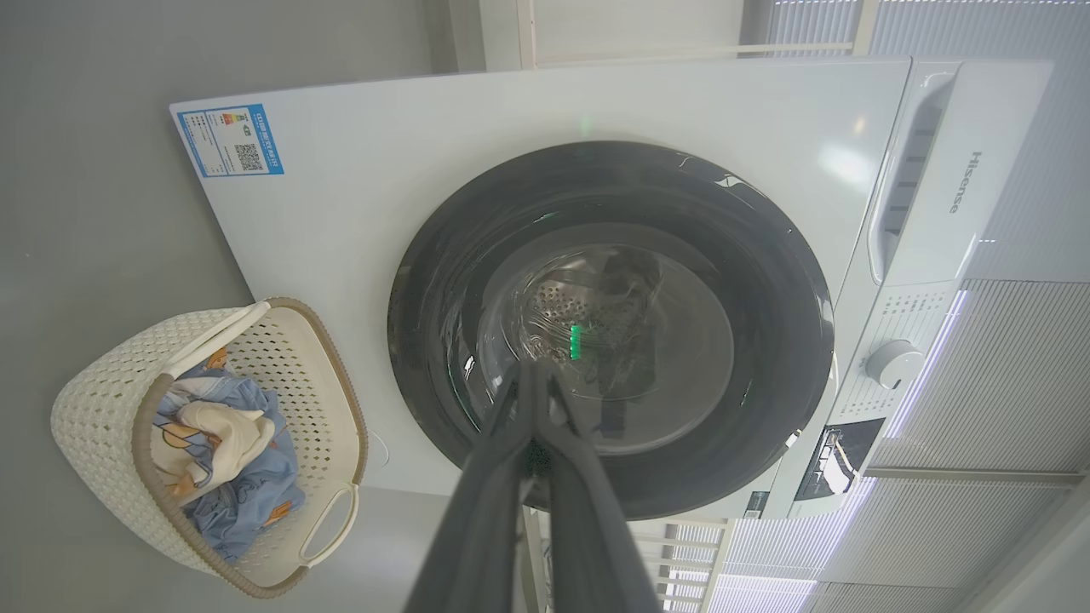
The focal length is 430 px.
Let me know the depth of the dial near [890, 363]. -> 43.4 cm.
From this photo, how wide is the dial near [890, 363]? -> 5.0 cm.
